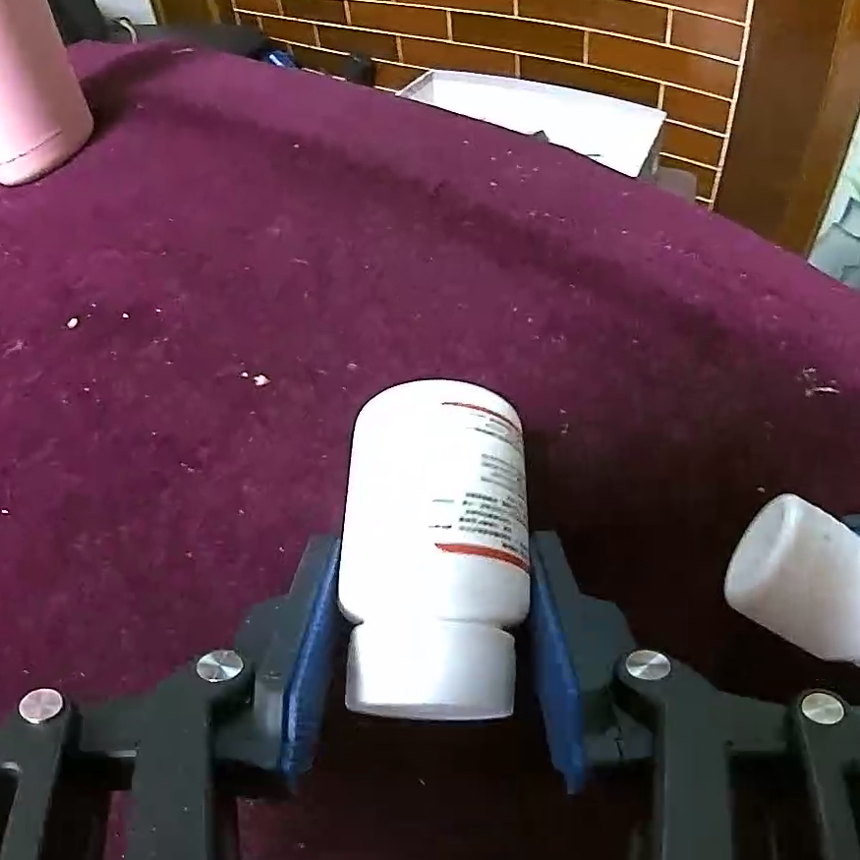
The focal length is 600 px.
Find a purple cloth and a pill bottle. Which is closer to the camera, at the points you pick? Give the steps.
Purple cloth: pixel (324, 246), depth ≈ 19.2 cm
Pill bottle: pixel (436, 512), depth ≈ 9.9 cm
Comparison: 9.9 < 19.2
Closer: pill bottle
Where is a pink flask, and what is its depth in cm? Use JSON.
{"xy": [2, 50], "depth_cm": 20.3}
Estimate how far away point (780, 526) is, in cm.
9.8
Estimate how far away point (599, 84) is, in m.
0.656
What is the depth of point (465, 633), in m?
0.091
